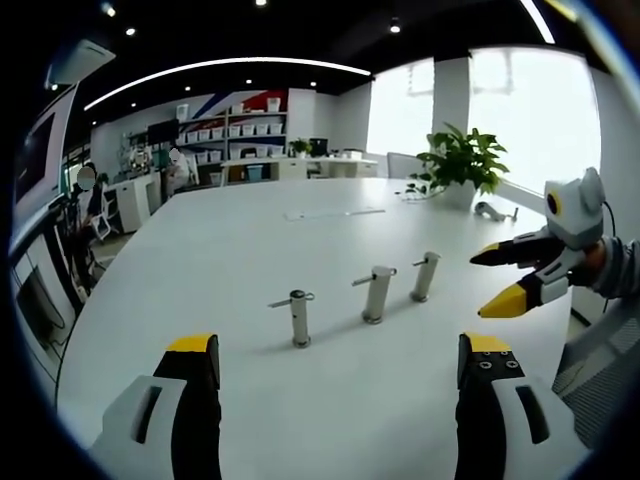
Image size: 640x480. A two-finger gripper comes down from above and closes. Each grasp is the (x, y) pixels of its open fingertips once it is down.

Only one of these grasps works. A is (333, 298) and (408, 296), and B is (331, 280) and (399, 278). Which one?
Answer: A

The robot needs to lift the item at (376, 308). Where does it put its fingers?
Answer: [[335, 298], [405, 292]]

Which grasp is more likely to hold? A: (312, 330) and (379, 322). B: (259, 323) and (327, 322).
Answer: B

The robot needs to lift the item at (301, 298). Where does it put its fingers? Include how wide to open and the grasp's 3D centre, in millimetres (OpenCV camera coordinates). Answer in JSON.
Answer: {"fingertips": [[260, 322], [326, 317]], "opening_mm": 60, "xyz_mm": [-36, 67, 178]}

